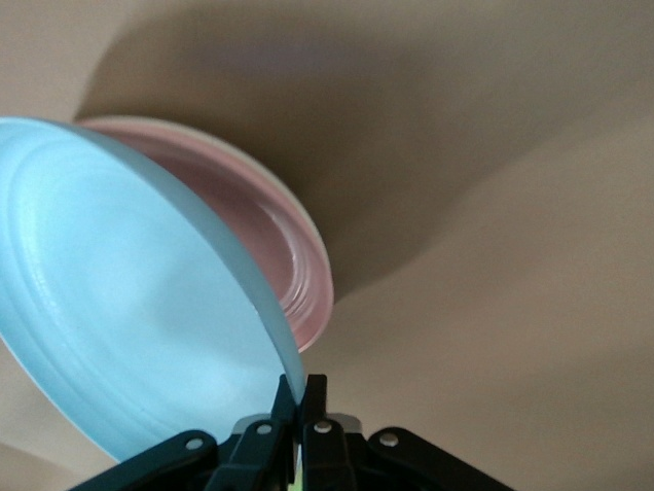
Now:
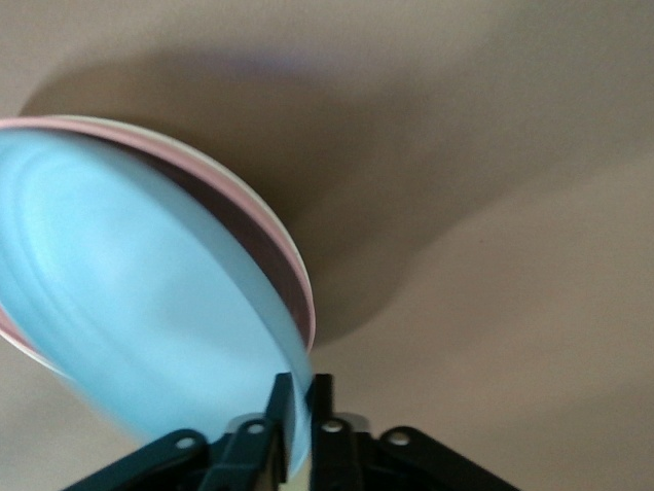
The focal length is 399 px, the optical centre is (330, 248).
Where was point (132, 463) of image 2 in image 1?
on the gripper
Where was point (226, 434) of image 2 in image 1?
on the gripper
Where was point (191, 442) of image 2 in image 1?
on the gripper
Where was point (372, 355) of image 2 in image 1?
[389, 315]
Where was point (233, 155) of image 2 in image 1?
[258, 140]
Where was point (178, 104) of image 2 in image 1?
[208, 97]
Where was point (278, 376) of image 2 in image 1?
on the gripper
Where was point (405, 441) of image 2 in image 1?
on the gripper
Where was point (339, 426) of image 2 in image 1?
on the gripper
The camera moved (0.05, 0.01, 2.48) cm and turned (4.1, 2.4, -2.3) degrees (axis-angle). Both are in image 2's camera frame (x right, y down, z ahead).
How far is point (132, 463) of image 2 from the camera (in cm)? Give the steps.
Same point in image 1: it moves with the camera, so can't triangulate
Estimated depth ≈ 10.0 cm
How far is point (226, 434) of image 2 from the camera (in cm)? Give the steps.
Same point in image 1: it moves with the camera, so can't triangulate
Estimated depth ≈ 11.8 cm
